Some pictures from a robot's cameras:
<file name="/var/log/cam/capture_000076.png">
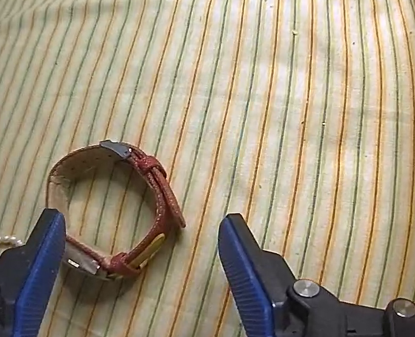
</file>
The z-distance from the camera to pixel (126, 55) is 17.9 centimeters.
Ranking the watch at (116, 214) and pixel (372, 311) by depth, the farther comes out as the watch at (116, 214).
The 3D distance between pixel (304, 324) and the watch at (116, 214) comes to 10.5 centimeters.
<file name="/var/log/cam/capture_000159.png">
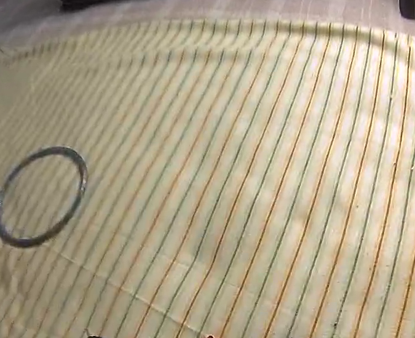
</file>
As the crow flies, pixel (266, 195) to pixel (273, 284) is 4.6 centimeters.
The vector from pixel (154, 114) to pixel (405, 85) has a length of 16.0 centimeters.
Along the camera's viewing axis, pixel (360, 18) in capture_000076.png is 16.7 centimeters out.
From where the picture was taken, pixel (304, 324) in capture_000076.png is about 7.6 centimeters away.
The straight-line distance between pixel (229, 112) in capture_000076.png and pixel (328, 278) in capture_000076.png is 8.6 centimeters.
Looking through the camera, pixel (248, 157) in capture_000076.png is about 15.7 centimeters away.
